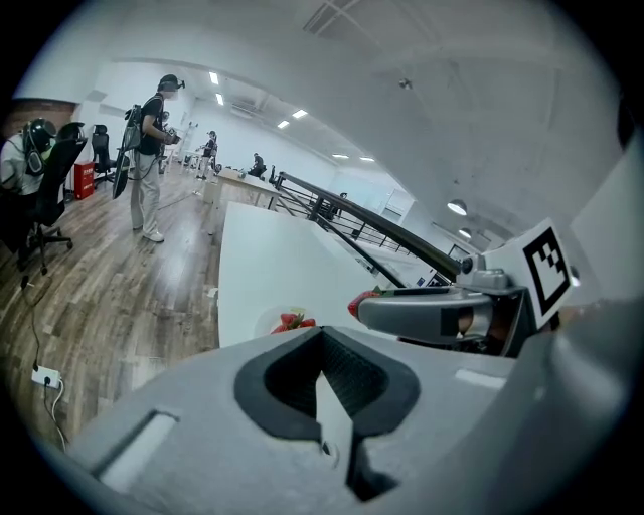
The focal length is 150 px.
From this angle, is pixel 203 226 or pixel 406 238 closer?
pixel 406 238

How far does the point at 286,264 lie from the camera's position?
0.472 meters

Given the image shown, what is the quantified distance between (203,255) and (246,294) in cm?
149.6

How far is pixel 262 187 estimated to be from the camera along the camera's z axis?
1.695 m

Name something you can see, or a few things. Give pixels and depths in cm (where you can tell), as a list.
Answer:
- held strawberry (354,305)
- office (186,216): 177.2 cm

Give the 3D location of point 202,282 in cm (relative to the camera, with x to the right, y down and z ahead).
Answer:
(-101.1, 23.4, 108.9)

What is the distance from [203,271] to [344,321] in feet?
4.653

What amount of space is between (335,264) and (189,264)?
1.412 meters

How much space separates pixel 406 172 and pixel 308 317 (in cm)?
459.5

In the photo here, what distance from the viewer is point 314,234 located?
0.846m

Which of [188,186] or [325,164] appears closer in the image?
[188,186]

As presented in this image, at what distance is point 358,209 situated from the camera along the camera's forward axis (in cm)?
91.5

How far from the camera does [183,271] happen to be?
1.069 metres

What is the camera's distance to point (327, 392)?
191 millimetres

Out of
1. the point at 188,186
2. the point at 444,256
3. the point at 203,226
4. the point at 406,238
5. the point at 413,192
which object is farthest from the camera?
the point at 413,192

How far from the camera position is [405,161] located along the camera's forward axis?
3.181 m

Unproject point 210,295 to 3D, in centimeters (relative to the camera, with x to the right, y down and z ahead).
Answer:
(-88.3, 32.3, 103.2)

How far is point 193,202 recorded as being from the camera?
223.3 cm
